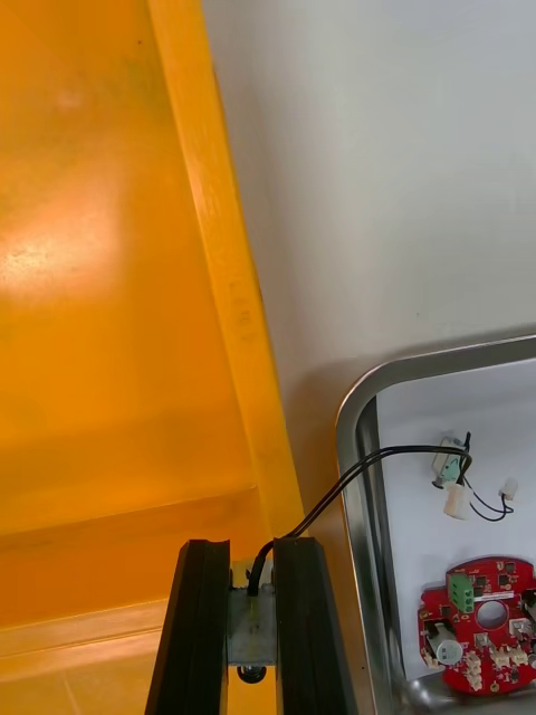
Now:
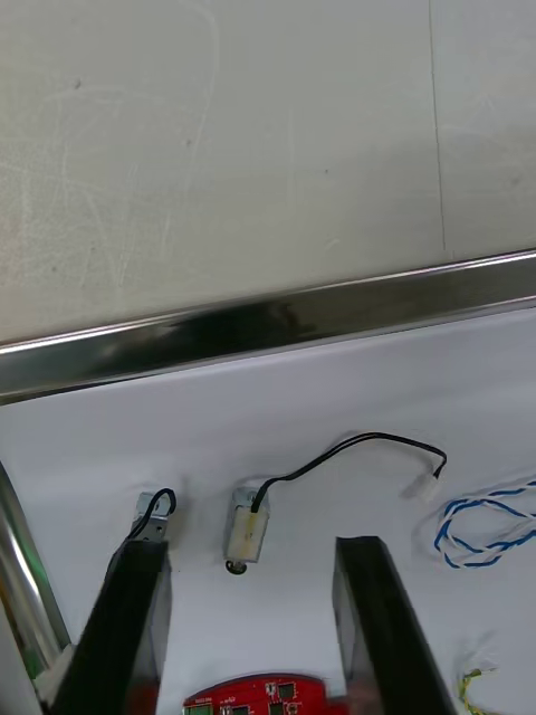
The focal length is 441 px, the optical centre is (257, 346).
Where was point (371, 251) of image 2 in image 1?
out of view
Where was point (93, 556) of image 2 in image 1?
[412, 474]
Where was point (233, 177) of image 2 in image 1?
[515, 268]
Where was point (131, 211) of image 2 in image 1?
[462, 286]
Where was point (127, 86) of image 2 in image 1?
[469, 227]
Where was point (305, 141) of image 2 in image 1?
out of view
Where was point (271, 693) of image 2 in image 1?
[500, 568]
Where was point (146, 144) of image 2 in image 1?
[474, 254]
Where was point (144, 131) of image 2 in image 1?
[474, 248]
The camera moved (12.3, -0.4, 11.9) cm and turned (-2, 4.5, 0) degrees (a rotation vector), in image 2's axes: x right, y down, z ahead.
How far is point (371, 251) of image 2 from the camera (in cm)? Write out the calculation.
In image 1: out of view, so can't triangulate
Depth ≈ 12.5 cm
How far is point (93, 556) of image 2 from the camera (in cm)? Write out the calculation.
In image 1: (412, 474)
Lens distortion: small
Corrected for the turn = (412, 474) rotated by (2, -4.5, 0) degrees = (373, 455)
Disparity in x = 373 - 93 = 280 px
Pixels from centre = 373 - 257 = 116 px
Depth = (focal length × move right - pixels from centre × move ahead) / disparity = (441 × 12.3 - 116 × 11.9) / 280 = (5424.3 - 1380.4) / 280 = 4043.9 / 280 = 14.4 cm
